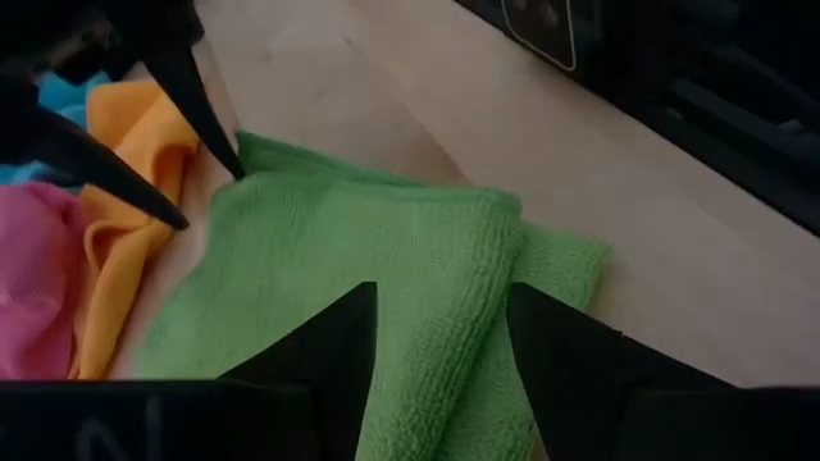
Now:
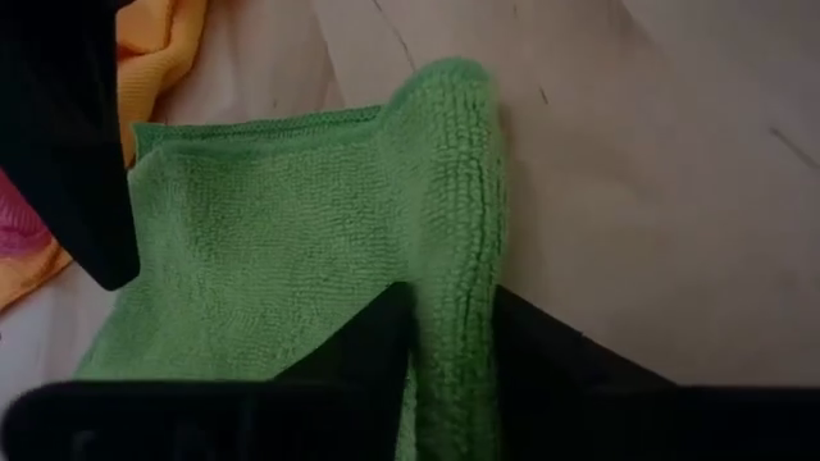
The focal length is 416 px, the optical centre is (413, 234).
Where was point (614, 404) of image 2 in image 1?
on the gripper
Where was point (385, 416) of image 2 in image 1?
on the gripper
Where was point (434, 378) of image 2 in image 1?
moved
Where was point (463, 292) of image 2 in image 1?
moved
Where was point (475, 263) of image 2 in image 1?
moved
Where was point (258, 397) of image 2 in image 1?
on the gripper
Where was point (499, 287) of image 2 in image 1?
on the gripper
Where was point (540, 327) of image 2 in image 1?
on the gripper
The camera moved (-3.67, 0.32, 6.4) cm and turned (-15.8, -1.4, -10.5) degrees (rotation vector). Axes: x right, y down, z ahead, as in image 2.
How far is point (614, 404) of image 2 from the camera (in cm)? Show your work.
Match in image 1: it moves with the camera, so can't triangulate
Depth ≈ 5.2 cm
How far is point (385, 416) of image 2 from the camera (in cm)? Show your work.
Match in image 1: it moves with the camera, so can't triangulate
Depth ≈ 7.3 cm
